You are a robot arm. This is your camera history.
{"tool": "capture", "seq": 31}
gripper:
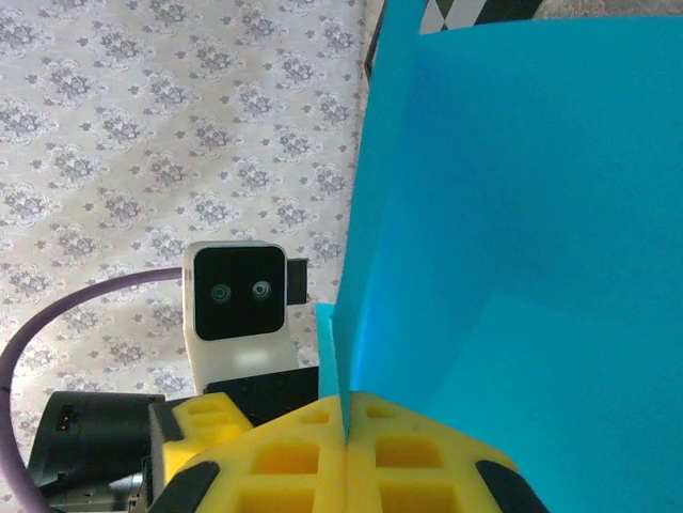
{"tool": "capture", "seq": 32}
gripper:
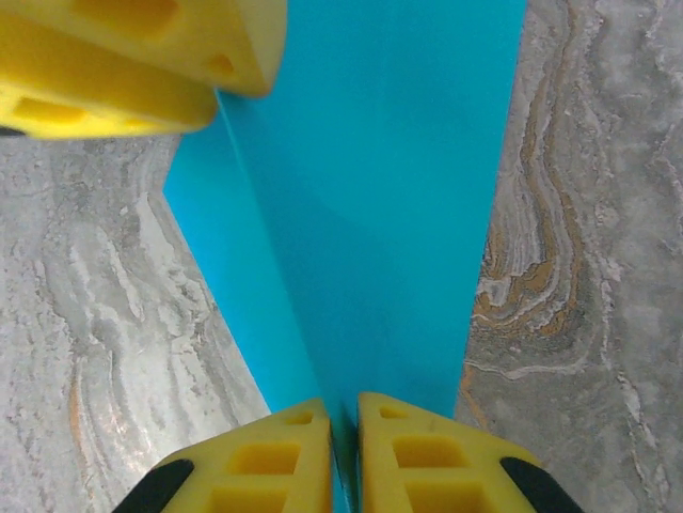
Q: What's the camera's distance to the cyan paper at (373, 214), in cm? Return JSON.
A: {"result_cm": 11.3}
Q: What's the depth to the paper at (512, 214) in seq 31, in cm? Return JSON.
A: {"result_cm": 14.0}
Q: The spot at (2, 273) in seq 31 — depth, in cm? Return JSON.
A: {"result_cm": 58.6}
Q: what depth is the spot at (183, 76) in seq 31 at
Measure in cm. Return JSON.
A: {"result_cm": 61.0}
